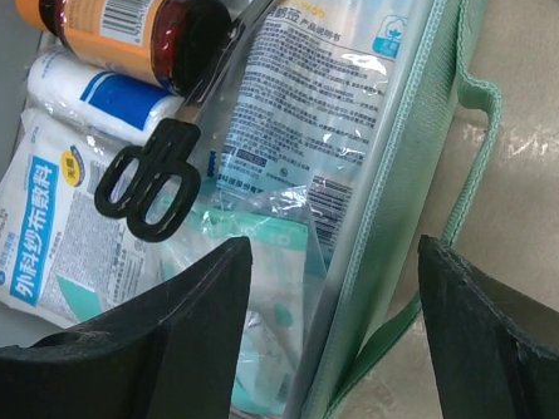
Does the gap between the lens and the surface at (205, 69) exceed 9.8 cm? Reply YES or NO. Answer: YES
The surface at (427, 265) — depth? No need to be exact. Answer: about 13 cm
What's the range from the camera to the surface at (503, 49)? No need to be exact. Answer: about 19 cm
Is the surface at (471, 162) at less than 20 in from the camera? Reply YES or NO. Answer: YES
